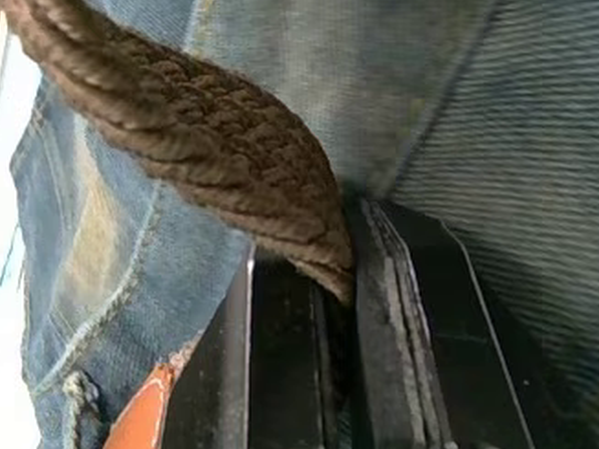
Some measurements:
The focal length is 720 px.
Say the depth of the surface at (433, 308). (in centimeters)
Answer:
Roughly 6.7 cm.
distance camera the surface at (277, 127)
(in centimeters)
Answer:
Its depth is about 7.3 cm.
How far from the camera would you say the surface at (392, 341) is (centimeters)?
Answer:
6.5 cm from the camera.
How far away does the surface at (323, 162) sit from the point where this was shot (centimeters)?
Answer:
It's about 8.0 cm away.
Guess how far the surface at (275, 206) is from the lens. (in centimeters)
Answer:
The depth is 6.9 cm.
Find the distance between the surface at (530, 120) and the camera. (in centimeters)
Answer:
The camera is 8.1 cm from the surface at (530, 120).
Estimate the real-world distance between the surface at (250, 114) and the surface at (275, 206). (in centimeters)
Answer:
About 0.9 cm apart.
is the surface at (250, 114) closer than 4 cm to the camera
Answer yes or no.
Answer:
No.
